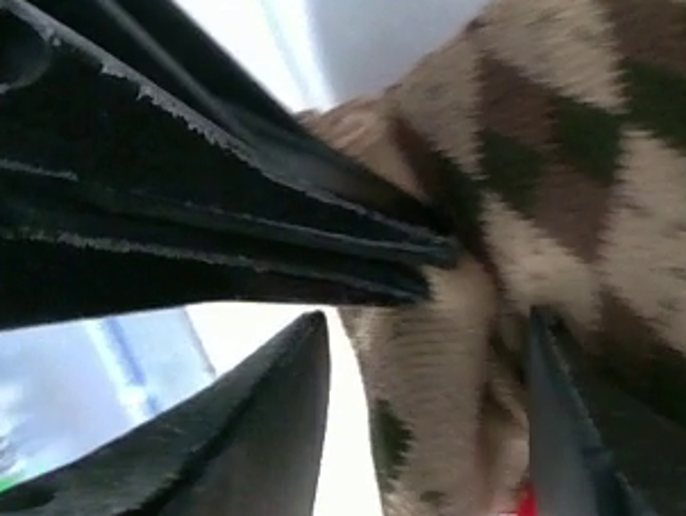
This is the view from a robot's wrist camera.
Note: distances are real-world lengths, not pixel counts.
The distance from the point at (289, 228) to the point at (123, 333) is 25 centimeters.
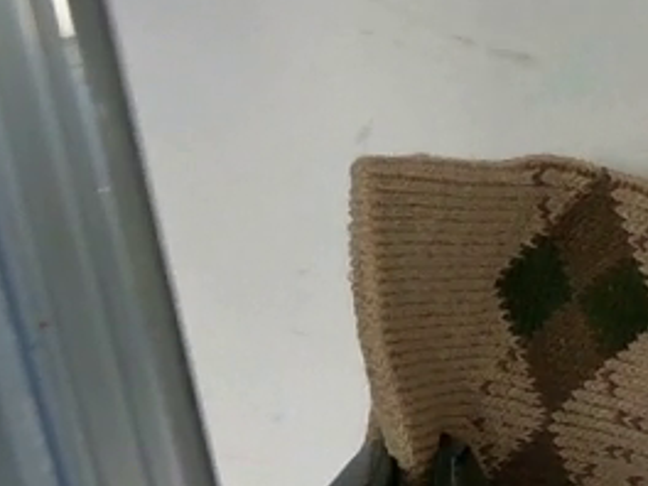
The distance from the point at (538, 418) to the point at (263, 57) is 10 centimeters.
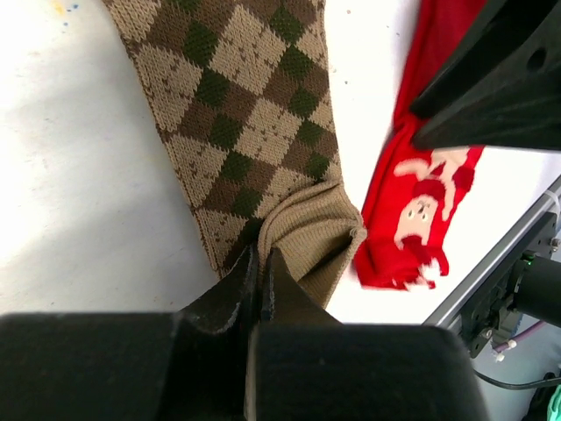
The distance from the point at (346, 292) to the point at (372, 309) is 4 centimeters.
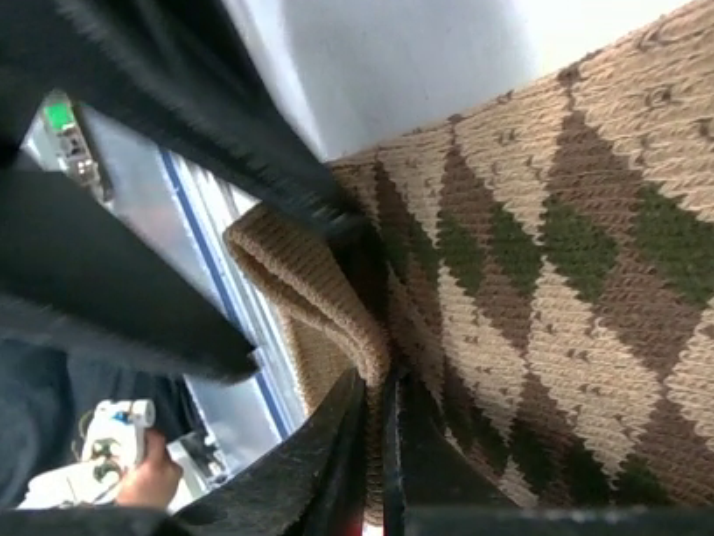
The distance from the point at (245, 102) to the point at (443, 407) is 7 centimeters.
